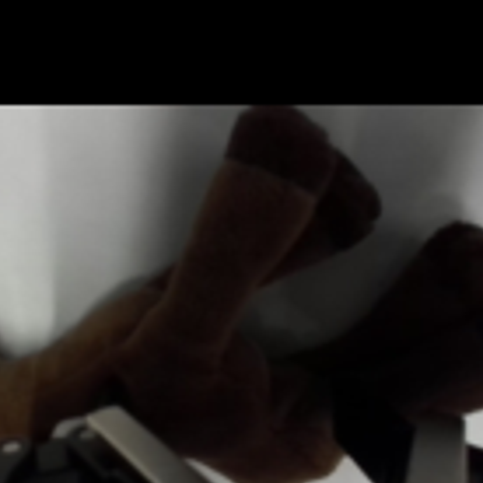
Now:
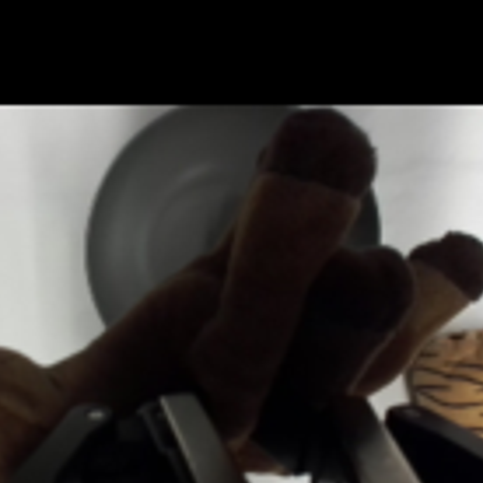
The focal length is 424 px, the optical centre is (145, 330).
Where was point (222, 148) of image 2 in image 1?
out of view
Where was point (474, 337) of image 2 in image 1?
out of view
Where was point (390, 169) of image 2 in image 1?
out of view
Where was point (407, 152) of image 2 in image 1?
out of view
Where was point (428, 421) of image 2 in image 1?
on the gripper
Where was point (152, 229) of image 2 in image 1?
out of view
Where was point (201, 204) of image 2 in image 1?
out of view
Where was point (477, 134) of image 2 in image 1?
out of view
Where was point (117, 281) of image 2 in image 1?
out of view
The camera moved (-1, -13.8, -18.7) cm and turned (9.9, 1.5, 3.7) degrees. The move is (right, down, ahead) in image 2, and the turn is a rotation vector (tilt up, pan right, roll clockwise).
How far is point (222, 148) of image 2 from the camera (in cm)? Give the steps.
In image 1: out of view, so can't triangulate
Depth by eye ≈ 27.7 cm
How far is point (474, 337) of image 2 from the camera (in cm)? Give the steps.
In image 1: out of view, so can't triangulate
Depth by eye ≈ 29.5 cm
